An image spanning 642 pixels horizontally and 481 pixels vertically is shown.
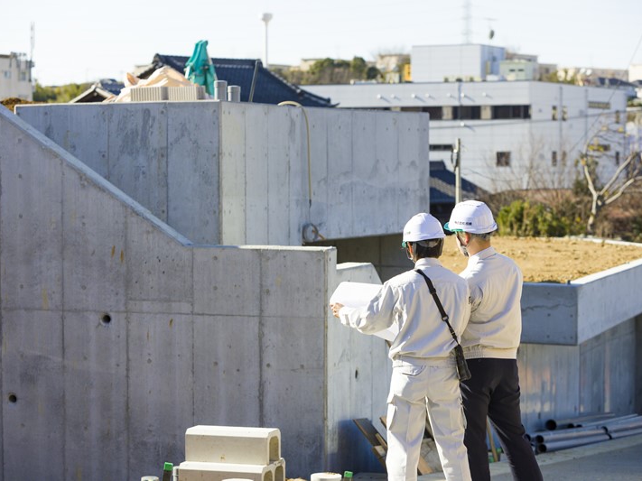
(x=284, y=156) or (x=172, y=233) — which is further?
(x=284, y=156)

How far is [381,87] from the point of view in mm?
66355

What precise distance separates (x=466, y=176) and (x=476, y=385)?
60801mm

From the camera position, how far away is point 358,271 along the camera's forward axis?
10.6 meters

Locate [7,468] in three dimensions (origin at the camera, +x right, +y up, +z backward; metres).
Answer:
(-3.27, -2.39, -10.98)

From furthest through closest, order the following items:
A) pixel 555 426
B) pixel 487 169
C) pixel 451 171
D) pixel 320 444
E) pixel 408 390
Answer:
pixel 487 169 → pixel 451 171 → pixel 555 426 → pixel 320 444 → pixel 408 390

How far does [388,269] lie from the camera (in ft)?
59.1

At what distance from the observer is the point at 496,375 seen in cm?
674

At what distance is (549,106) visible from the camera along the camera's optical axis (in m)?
66.7

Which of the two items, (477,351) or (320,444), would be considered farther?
(320,444)

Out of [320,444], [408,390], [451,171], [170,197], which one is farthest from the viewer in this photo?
[451,171]

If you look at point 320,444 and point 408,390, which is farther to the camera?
point 320,444

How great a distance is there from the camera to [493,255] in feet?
22.4

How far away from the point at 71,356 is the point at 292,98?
23.8 meters

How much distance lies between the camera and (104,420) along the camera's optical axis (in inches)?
419

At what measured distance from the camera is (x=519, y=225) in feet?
97.1

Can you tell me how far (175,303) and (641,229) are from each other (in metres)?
36.1

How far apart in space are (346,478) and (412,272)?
2.31 meters

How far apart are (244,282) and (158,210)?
2348mm

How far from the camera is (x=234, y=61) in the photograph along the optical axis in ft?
114

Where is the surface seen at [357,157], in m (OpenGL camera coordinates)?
(0.51, 1.17, -14.73)

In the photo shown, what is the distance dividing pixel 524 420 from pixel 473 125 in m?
51.3

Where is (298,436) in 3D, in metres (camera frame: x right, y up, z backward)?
(-0.22, -1.88, -10.09)
